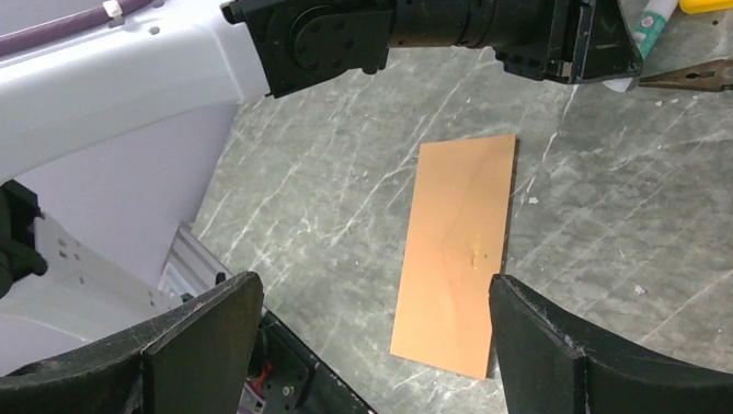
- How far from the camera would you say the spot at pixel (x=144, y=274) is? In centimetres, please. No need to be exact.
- 80 centimeters.
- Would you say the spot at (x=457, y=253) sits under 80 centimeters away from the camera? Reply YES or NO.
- YES.
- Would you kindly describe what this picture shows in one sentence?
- Two black gripper fingers reach toward a flat orange-brown rectangular object on a grey marbled surface, with a white and black robot arm above and part of a pair of pliers at the upper right.
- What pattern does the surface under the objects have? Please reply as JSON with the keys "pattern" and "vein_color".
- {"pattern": "marbled", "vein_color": "white"}
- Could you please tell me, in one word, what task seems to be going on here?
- Grasping
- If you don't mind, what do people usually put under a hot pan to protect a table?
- A trivet or heatproof mat
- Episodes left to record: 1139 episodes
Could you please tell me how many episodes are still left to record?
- There are 1139 episodes left to record.
